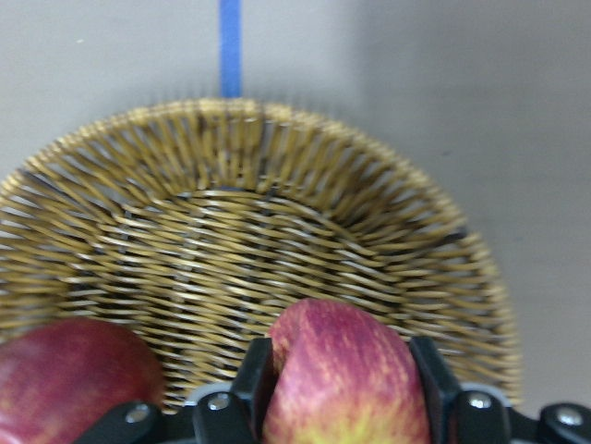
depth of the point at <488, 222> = 20.6cm
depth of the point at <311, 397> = 11.7cm
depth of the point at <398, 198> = 17.3cm
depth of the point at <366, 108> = 20.1cm
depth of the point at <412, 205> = 17.1cm
